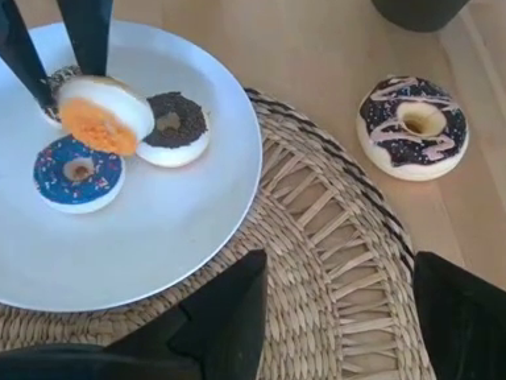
- Suppose a detector swapped the horizontal pixel positions of the orange-crumbed donut seen at (91,123) and the chocolate-topped donut seen at (411,118), with x growing rightward. Would the x-value it gives the orange-crumbed donut seen at (91,123) be too large or too small?
- too large
- Which way, right or left in the image, would the chocolate-topped donut seen at (411,118) be shoved if the orange-crumbed donut seen at (91,123) were pushed straight into it?
- right
- Reading the image line by line, starting at the top like a page of text, which of the blue sprinkled donut seen at (81,176) or the chocolate-topped donut seen at (411,118) comes earlier?
- the chocolate-topped donut
- Which is less likely to get stuck when fed through a small hole, the chocolate-topped donut seen at (411,118) or the orange-crumbed donut seen at (91,123)?
- the orange-crumbed donut
